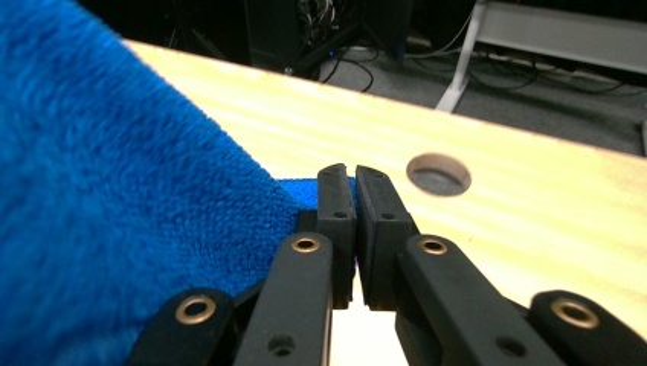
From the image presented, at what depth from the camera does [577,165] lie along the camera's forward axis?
0.864 ft

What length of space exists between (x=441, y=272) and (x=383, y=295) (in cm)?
2.2

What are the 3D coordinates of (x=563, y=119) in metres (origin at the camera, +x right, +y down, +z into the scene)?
(0.992, -0.260, 1.355)

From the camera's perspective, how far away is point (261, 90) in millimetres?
357

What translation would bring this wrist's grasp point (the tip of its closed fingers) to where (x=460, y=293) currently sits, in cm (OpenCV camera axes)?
(1.5, 1.3, -5.5)

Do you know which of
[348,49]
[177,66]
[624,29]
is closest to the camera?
[177,66]

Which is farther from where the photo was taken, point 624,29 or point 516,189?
point 624,29

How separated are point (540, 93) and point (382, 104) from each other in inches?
59.81

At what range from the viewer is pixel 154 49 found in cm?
43.8

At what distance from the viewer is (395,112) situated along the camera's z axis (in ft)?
1.05

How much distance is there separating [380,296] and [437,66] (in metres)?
1.80

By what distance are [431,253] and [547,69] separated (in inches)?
77.07

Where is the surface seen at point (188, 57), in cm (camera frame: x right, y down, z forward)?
(-17.1, -15.9, 41.9)

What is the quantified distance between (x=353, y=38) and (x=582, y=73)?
112.8 cm

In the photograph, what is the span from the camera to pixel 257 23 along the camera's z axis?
1403 mm

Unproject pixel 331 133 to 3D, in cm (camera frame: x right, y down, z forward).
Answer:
(0.8, -4.5, 30.2)

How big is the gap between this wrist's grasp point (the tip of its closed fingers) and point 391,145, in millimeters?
186

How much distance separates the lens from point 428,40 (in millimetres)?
1748

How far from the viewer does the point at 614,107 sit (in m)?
1.41

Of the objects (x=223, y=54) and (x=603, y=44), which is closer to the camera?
(x=603, y=44)

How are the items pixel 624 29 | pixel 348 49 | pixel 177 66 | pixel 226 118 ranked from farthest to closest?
pixel 348 49
pixel 624 29
pixel 177 66
pixel 226 118

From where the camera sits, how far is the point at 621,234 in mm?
219

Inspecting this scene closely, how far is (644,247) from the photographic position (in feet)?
0.69

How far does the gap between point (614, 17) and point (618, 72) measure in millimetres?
494

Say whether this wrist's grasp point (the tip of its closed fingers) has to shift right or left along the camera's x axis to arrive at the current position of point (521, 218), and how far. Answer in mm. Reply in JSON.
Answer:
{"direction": "right", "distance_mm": 129}

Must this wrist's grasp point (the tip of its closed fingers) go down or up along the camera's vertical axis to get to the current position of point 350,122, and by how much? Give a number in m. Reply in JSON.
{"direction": "up", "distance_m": 0.063}

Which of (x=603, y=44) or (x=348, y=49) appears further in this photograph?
(x=348, y=49)
